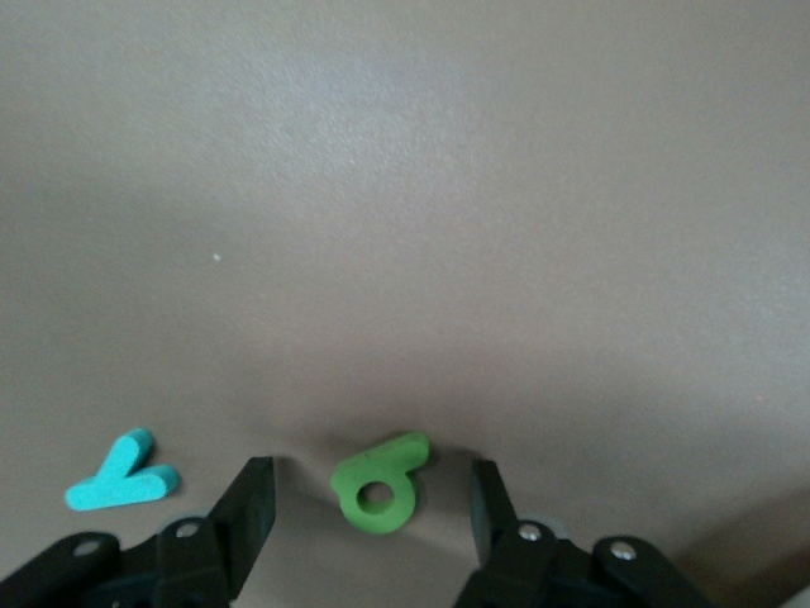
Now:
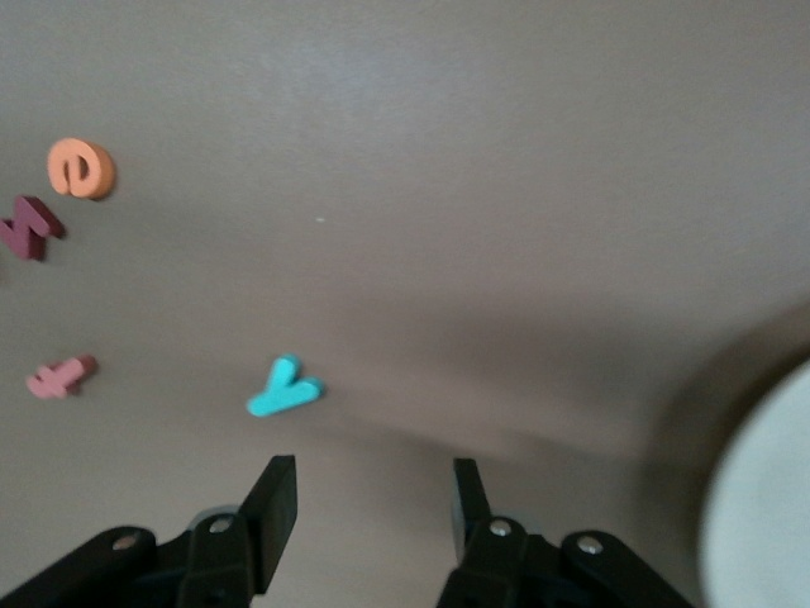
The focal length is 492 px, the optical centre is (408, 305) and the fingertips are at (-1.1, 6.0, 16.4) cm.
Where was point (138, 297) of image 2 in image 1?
out of view
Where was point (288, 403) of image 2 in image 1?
[123, 499]
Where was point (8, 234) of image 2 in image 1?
out of view
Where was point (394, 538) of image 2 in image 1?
out of view
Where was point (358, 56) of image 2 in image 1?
[305, 58]
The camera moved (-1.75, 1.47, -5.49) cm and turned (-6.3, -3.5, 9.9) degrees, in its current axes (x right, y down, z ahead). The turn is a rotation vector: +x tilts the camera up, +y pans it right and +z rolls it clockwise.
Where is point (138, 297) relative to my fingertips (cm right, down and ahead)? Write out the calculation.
Same point in image 1: out of view, so can't triangulate
Depth by eye ≈ 23.5 cm
Right of the camera = (x − centre x) × depth ÷ focal length = (138 − 408) × 23.5 ÷ 492 = -12.9 cm
Down from the camera = (y − centre y) × depth ÷ focal length = (297 − 305) × 23.5 ÷ 492 = -0.4 cm
Offset = (right, down, depth) − fingertips = (-12.9, -0.4, 23.5) − (-1.1, 6.0, 16.4) = (-11.8, -6.4, 7.1) cm
Would the fingertips close on that exact spot? no
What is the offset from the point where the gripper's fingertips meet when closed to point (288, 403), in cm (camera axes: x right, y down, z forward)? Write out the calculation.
Same point in image 1: (123, 499)
Lens distortion: small
Without the rotation = (123, 499) rotated by (6.3, 3.5, -9.9) degrees = (202, 474)
Disparity in x = 202 − 288 = -86 px
Pixels from centre = 202 − 408 = -206 px
Depth = (focal length × move right − pixels from centre × move ahead) ÷ disparity = (492 × (-1.75) − (-206) × (-5.49)) ÷ (-86) = (-861 − 1130.94) ÷ (-86) = -1991.94 ÷ (-86) = 23.2 cm
Right of the camera = (x − centre x) × depth ÷ focal length = (288 − 408) × 23.2 ÷ 492 = -5.7 cm
Down from the camera = (y − centre y) × depth ÷ focal length = (403 − 305) × 23.2 ÷ 492 = 4.6 cm
Offset = (right, down, depth) − fingertips = (-5.7, 4.6, 23.2) − (-1.1, 6.0, 16.4) = (-4.6, -1.4, 6.8) cm
Would the fingertips close on that exact spot? no
